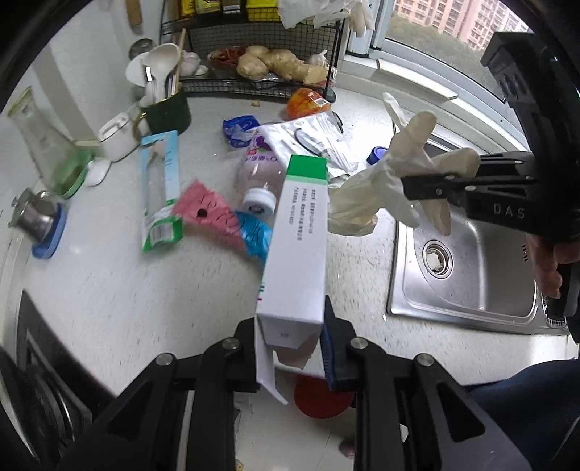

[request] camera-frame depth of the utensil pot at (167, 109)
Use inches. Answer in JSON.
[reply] {"answer_in": 10.8}
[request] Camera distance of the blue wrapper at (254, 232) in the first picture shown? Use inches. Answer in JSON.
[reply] {"answer_in": 9.5}
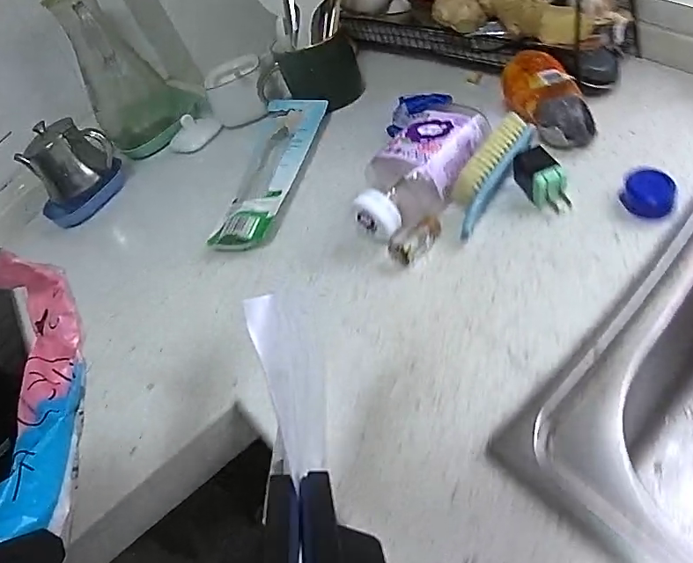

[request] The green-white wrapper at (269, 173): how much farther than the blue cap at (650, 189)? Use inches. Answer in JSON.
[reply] {"answer_in": 6.0}
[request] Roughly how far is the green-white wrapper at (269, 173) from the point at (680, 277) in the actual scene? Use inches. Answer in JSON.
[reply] {"answer_in": 14.2}
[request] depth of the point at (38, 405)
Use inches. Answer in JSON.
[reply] {"answer_in": 7.0}
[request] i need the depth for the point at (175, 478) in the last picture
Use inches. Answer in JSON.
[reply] {"answer_in": 13.5}
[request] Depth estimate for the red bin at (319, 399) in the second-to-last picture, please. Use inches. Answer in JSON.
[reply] {"answer_in": 25.4}
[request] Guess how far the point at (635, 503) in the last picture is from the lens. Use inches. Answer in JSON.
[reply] {"answer_in": 8.9}
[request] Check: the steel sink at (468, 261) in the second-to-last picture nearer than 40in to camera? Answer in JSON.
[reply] {"answer": true}
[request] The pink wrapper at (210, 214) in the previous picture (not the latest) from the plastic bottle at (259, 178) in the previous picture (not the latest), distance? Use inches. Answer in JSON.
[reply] {"answer_in": 2.8}
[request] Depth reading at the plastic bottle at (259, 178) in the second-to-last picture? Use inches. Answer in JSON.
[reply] {"answer_in": 9.4}
